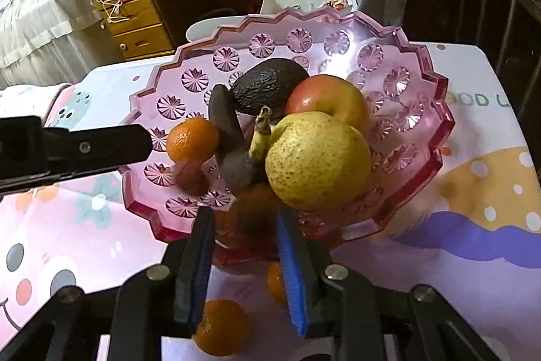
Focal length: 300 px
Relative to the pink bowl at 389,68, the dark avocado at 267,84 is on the left in the image.
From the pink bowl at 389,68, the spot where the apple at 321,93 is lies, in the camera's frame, 7.3cm to the left, 2.9cm down and 2.6cm back.
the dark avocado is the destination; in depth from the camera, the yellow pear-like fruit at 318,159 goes farther
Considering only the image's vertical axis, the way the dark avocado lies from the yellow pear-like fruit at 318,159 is up.
